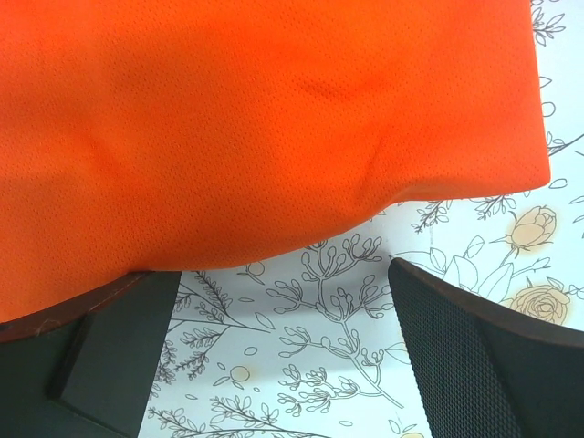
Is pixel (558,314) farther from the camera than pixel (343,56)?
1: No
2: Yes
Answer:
2
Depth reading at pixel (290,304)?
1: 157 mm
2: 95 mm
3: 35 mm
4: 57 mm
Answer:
1
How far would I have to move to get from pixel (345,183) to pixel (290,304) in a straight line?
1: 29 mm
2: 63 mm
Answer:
2
